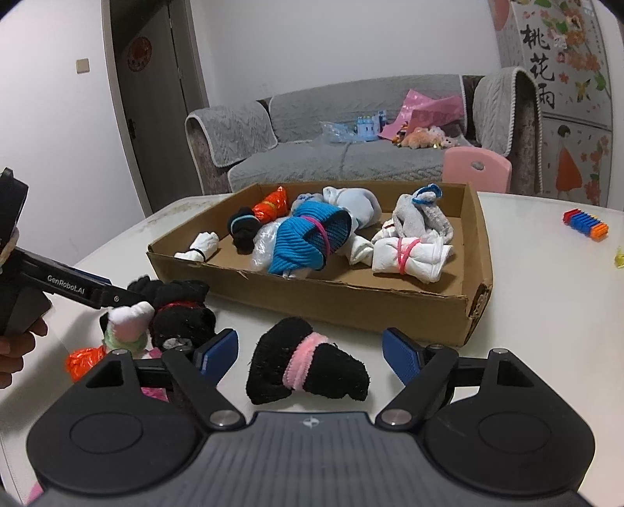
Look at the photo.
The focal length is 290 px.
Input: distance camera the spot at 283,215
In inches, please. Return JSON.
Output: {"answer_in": 16.1}
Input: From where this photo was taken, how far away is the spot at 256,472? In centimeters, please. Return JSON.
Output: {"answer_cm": 4.1}
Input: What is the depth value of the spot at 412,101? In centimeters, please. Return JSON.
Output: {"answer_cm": 125.2}
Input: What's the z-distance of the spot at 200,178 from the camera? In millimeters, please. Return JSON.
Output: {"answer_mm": 1464}
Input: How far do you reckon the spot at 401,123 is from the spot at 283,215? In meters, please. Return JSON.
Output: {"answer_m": 1.190}
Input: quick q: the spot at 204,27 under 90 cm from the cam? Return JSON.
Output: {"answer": false}
